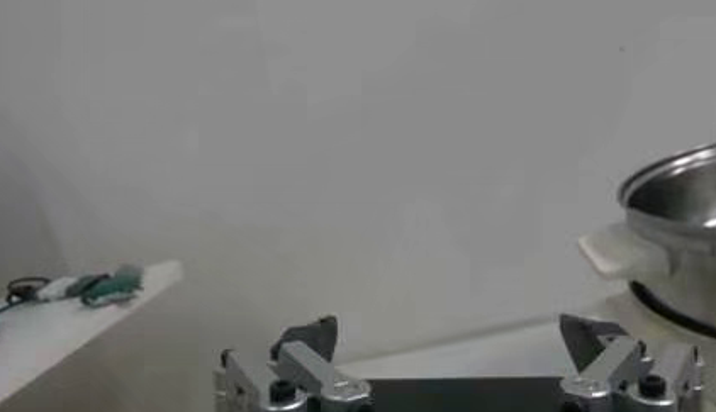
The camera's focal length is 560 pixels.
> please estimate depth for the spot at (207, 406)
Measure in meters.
Somewhere near 0.838 meters.
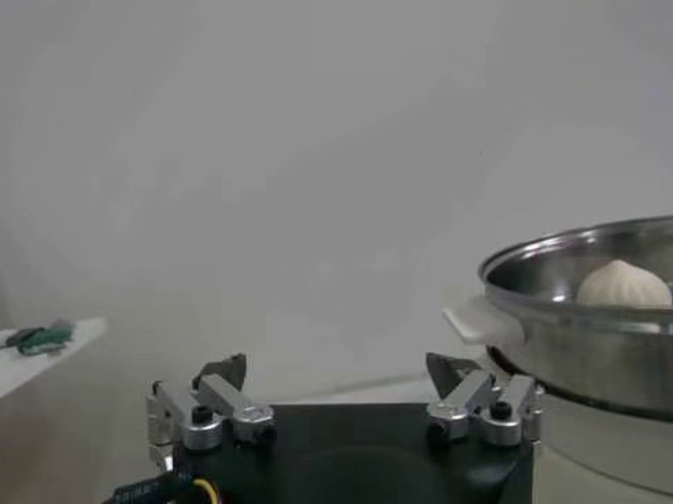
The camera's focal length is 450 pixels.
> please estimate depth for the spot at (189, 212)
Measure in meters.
Somewhere near 0.677 meters.
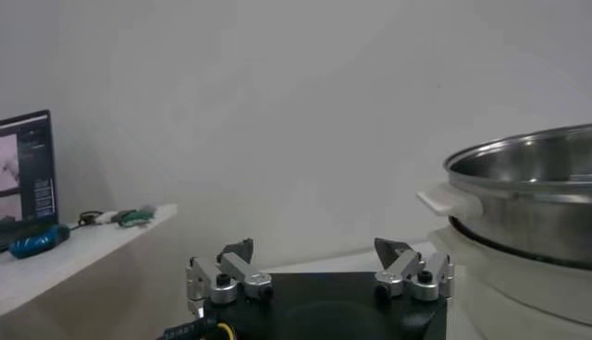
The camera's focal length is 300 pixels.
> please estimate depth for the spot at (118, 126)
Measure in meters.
Somewhere near 0.693 meters.
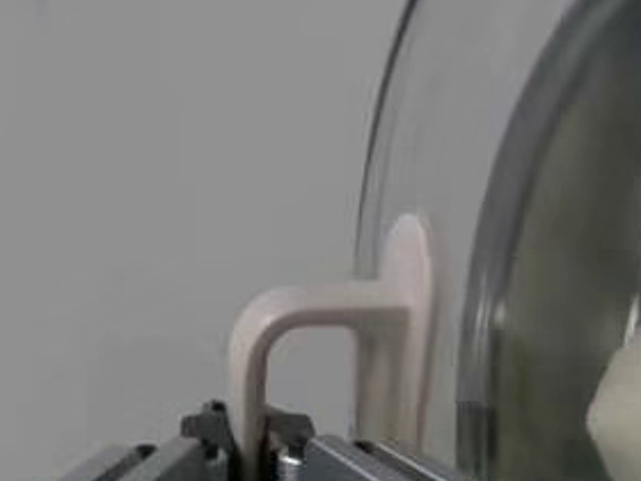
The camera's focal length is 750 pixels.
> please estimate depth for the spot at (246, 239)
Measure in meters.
Somewhere near 0.494 meters.
